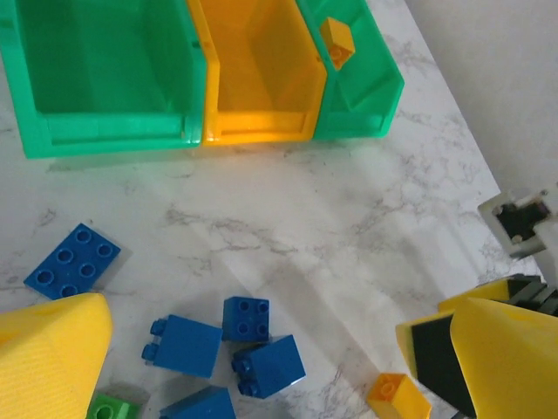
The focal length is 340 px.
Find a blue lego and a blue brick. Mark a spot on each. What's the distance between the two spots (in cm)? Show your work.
Blue lego: at (68, 272), depth ~ 21.1 cm
Blue brick: at (185, 346), depth ~ 21.8 cm
Gap in the image plane ~ 8.6 cm
Depth gap = 21.8 - 21.1 = 0.7 cm
Total distance = sqrt(gap in the image plane**2 + depth gap**2) = sqrt(8.6**2 + 0.7**2) = 8.6 cm
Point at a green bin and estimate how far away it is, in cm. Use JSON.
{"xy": [105, 74], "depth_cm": 29.2}
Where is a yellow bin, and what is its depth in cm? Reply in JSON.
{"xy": [266, 70], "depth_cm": 37.8}
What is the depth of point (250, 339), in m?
0.252
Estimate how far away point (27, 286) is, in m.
0.215
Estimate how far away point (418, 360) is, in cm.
21.5
